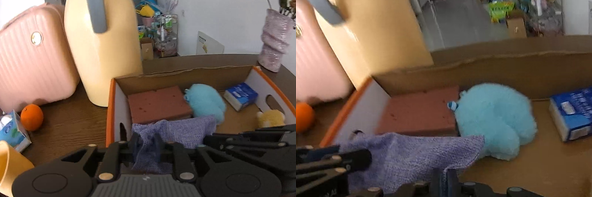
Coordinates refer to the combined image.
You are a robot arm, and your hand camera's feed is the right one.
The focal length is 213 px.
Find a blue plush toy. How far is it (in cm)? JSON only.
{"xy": [495, 118], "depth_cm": 20.3}
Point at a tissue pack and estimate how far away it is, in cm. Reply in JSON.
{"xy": [585, 112], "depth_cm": 18.5}
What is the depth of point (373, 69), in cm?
27.8
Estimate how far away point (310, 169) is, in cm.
11.1
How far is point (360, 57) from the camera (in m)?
0.265
